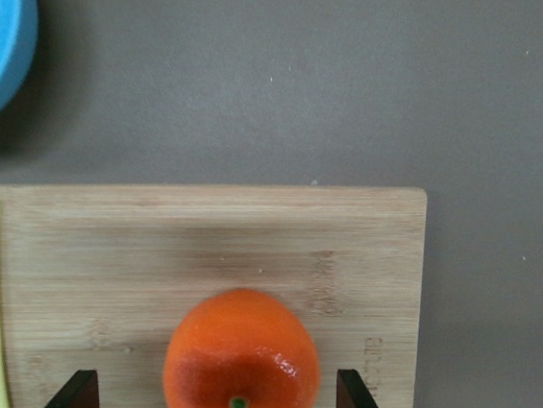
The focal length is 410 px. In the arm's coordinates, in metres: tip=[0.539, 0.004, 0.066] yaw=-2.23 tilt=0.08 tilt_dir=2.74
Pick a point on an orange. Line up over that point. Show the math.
Orange: pixel (242, 364)
Where the gripper would land: (219, 373)
Offset right in the image ≈ 0.010 m
Offset up in the image ≈ 0.004 m
Image right, in the arm's axes = (cos(yaw), sin(yaw)) = (cos(-2.23), sin(-2.23)) = (-0.612, -0.790)
Image up, in the arm's axes = (-sin(yaw), cos(yaw)) = (0.790, -0.612)
Move = offset right * image right + offset up * image up = 0.010 * (-0.612, -0.790) + 0.004 * (0.790, -0.612) = (-0.003, -0.010) m
Goal = tip + move = (0.539, 0.004) + (-0.003, -0.010) = (0.536, -0.006) m
Length of the move = sqrt((-0.003)^2 + (-0.010)^2) = 0.010 m
Lined up before moving (within 0.02 m)? 0.010 < 0.02, so yes
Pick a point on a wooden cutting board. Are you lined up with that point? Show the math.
Wooden cutting board: pixel (107, 265)
Where the gripper would land: (219, 373)
Offset right in the image ≈ -0.061 m
Offset up in the image ≈ 0.034 m
Image right, in the arm's axes = (cos(yaw), sin(yaw)) = (cos(-2.23), sin(-2.23)) = (-0.612, -0.790)
Image up, in the arm's axes = (-sin(yaw), cos(yaw)) = (0.790, -0.612)
Move = offset right * image right + offset up * image up = -0.061 * (-0.612, -0.790) + 0.034 * (0.790, -0.612) = (0.064, 0.027) m
Goal = tip + move = (0.539, 0.004) + (0.064, 0.027) = (0.603, 0.031) m
Length of the move = sqrt(0.064^2 + 0.027^2) = 0.069 m
Lined up (within 0.02 m)? 0.069 >= 0.02, so no
